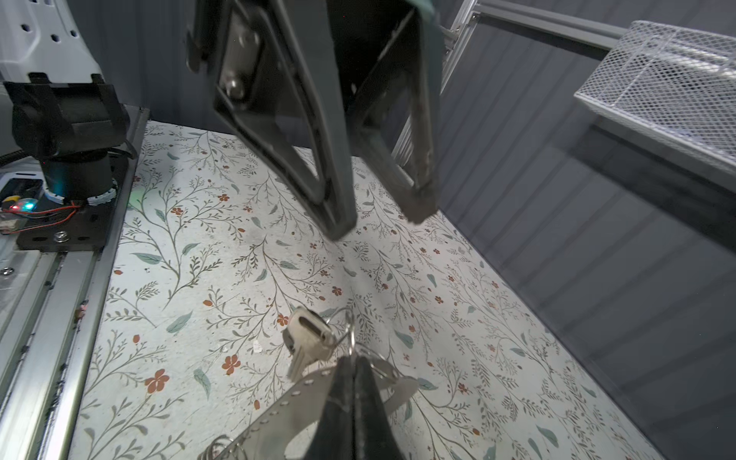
- How much distance separates the camera from pixel column 573, row 221?
- 21 inches
- Verify: pixel column 51, row 366 has smaller depth from the camera than pixel column 178, row 166.
- yes
- What's the depth of pixel column 628, row 153 in this frame?
- 18 inches
- Quick one: depth of pixel column 120, row 298?
- 11 inches
